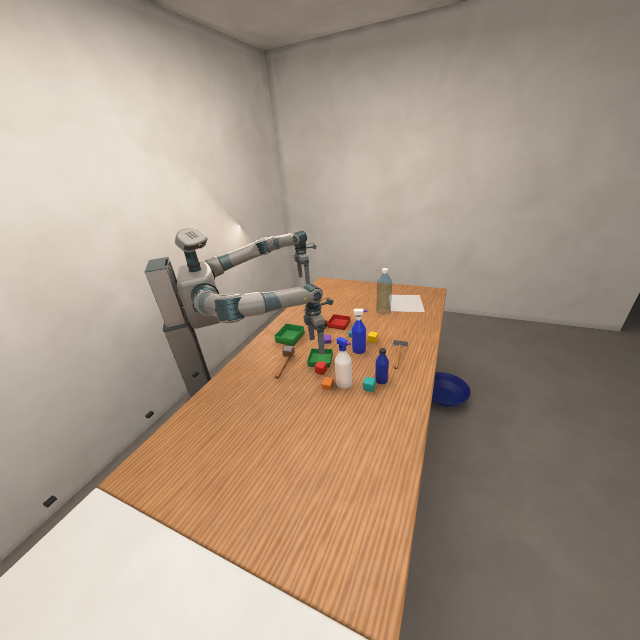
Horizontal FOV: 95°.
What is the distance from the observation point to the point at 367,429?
115.5 centimetres

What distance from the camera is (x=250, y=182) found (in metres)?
2.865

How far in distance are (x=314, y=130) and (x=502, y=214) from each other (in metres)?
1.986

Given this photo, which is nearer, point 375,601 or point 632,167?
point 375,601

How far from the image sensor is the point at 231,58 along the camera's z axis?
2431 mm

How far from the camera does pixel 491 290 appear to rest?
9.933 ft

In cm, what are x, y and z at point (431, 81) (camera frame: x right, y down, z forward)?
(92.3, -197.4, 242.0)

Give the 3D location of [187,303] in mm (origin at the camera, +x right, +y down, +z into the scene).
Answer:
(-675, -84, 1489)

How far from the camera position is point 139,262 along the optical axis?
1.947 m

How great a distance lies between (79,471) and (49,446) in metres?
0.276

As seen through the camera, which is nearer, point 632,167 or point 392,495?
point 392,495

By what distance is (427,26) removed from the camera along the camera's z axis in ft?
7.455

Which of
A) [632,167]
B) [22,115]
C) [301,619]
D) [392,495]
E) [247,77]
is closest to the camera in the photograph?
[301,619]

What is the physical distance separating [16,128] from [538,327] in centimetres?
400.8

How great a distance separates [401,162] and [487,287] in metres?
1.527

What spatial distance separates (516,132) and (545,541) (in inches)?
110.17

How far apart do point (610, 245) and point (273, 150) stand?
10.687ft

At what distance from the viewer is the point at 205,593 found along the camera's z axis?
75.5 cm

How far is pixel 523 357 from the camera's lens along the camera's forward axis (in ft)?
8.336

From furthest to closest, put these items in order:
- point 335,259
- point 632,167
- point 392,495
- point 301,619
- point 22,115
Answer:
point 335,259, point 632,167, point 22,115, point 392,495, point 301,619

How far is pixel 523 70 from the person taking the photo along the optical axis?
7.171 ft

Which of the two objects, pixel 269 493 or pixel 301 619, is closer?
pixel 301 619

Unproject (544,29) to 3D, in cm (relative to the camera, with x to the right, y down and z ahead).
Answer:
(157.5, -203.8, 205.1)
